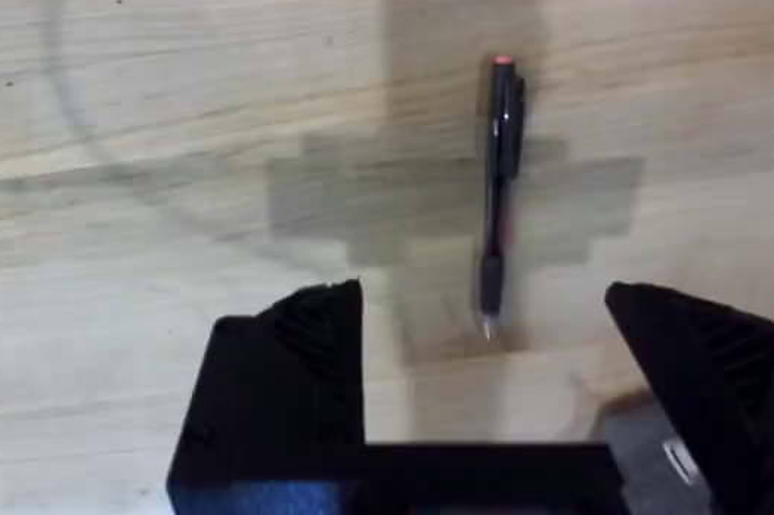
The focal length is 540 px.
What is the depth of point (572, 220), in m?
0.28
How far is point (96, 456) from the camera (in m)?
0.33
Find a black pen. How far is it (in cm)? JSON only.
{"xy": [505, 123], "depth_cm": 24.7}
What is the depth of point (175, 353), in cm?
30.4
